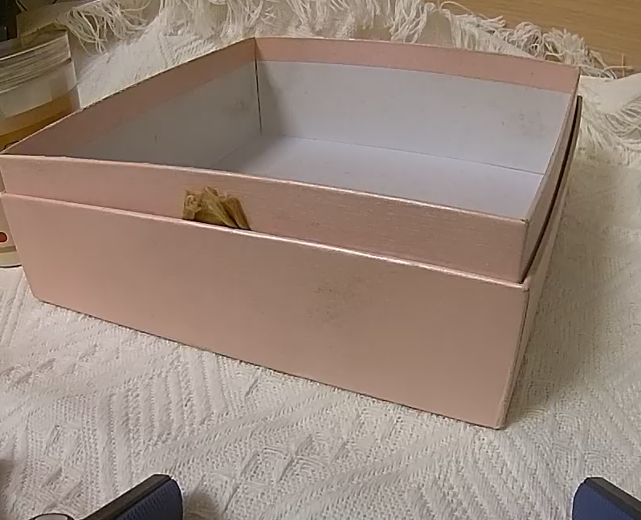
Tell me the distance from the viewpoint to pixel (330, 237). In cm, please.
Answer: 15.6
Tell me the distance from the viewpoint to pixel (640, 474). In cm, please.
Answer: 14.0
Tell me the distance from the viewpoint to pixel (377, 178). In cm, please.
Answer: 31.1
